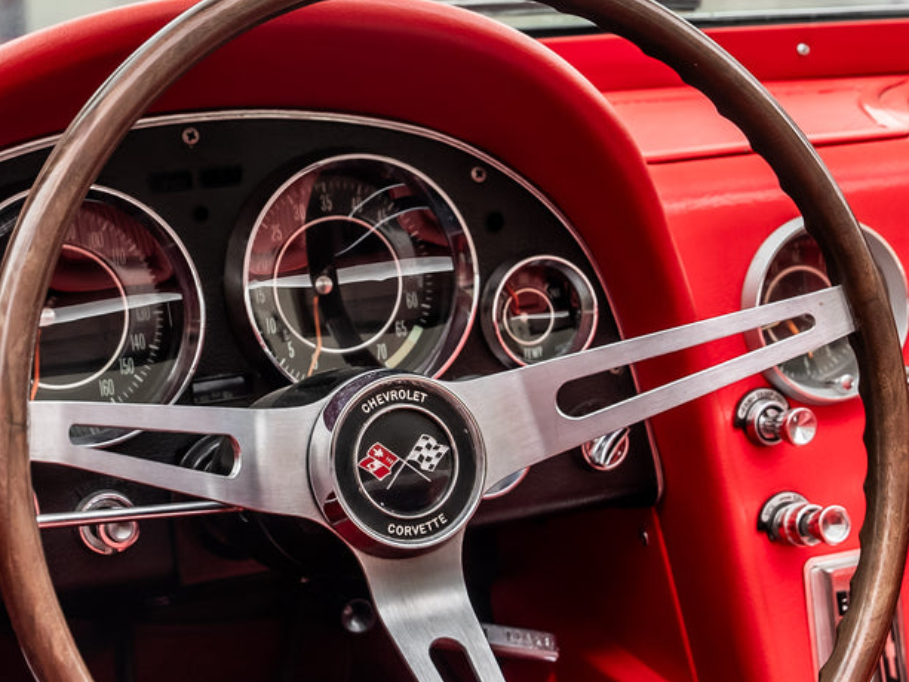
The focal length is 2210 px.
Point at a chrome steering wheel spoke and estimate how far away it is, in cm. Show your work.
Pixel: (540, 386)
Endpoints: (484, 429), (848, 309)
Apparent span = sqrt((848 - 484)^2 + (429 - 309)^2) = 383 px
True span ≈ 15.9 cm
Distance from the camera = focal length * true span / apparent span = 2210 * 15.9 / 383 = 91.7 cm
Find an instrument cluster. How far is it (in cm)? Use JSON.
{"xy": [153, 325], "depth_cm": 97.8}
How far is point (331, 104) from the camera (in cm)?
97.9
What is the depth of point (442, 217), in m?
1.01
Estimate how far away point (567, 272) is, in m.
1.03
